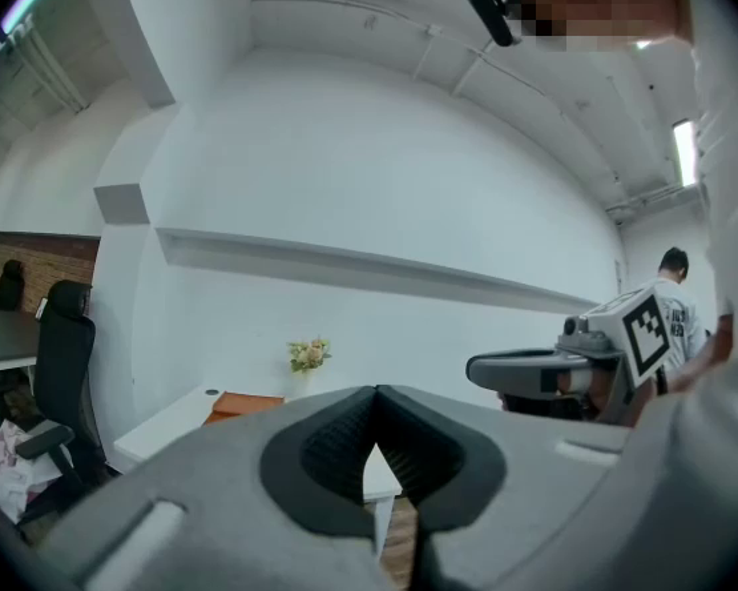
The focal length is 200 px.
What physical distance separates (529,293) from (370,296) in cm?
134.6

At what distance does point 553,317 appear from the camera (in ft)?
4.773

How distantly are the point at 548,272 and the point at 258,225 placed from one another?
1.968 meters

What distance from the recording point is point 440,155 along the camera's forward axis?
1.082m

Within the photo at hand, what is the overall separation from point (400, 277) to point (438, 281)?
24.5 centimetres

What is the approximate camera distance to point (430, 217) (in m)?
1.013

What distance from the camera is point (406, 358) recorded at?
3.557 feet

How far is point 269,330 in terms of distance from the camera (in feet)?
3.058

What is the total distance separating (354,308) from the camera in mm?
1039

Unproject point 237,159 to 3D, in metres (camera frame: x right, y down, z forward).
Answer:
(-0.667, -0.680, 0.791)

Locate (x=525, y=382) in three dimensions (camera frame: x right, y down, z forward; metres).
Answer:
(0.122, 0.069, 0.126)

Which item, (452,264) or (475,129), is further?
(475,129)

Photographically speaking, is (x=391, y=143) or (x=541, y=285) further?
(x=541, y=285)

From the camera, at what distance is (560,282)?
51.23 inches

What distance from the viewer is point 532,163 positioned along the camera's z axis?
1381 millimetres

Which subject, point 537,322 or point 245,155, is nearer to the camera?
point 245,155

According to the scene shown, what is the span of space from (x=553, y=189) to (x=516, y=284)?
1329 millimetres

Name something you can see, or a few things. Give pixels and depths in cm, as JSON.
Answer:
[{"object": "box", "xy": [246, 406], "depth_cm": 61.9}]
